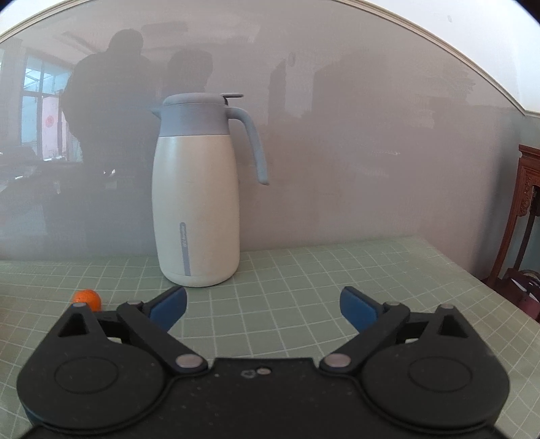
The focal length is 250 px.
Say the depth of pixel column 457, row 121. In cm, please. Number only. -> 51.6
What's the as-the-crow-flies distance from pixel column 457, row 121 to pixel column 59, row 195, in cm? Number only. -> 100.9
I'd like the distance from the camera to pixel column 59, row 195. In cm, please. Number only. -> 37.6
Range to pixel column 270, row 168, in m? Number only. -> 0.455
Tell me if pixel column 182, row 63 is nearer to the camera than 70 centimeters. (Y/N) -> Y
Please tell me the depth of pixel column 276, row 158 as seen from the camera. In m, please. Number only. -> 0.451
